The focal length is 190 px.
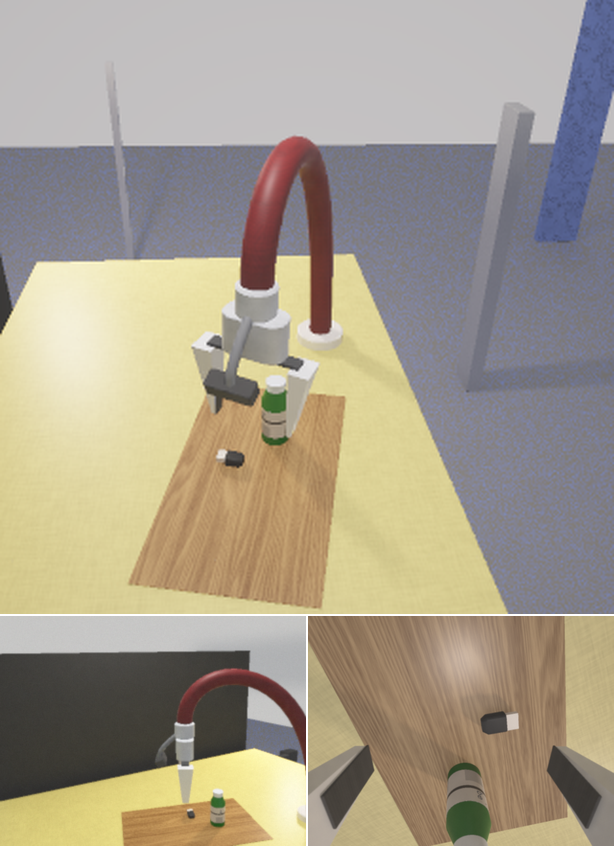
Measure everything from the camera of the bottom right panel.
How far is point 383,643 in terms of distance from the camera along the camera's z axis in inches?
7.16

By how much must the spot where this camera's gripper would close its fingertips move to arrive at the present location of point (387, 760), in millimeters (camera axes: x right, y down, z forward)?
(-92, 21, 125)

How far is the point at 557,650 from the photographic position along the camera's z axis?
0.626 feet

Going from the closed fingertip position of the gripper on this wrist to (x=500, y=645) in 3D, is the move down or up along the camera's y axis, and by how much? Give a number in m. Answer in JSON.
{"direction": "up", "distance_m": 0.099}

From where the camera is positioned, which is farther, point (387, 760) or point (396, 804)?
point (396, 804)

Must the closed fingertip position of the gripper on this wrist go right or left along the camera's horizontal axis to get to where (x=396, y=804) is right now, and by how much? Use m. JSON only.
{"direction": "left", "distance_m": 0.092}

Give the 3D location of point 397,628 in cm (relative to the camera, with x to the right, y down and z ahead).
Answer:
(-5.9, -9.5, 17.7)

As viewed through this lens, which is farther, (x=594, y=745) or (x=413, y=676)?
(x=594, y=745)

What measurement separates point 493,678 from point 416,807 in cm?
20.3

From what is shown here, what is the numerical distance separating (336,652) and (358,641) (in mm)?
24

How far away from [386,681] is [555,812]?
11.61 inches

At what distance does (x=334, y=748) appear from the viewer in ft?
0.75

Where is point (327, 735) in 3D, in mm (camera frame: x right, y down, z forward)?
(-156, 5, 220)

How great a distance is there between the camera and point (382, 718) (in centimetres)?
21.3

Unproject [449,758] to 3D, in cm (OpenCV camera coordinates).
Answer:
(-1.4, 3.5, 23.9)

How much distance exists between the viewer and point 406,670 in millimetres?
193

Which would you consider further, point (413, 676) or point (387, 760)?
point (387, 760)

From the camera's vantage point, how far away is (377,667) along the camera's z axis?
0.625 feet

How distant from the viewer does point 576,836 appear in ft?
1.03

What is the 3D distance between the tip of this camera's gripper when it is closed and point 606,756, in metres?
0.24

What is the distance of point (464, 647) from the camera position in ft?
0.61

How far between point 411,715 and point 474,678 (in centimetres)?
8.1

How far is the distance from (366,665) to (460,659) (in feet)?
0.31

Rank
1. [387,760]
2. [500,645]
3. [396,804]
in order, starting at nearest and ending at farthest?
[500,645] < [387,760] < [396,804]

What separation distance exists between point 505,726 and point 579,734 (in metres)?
0.10

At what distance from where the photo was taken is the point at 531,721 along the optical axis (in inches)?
8.75

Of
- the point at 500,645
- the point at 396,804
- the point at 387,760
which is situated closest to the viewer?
the point at 500,645
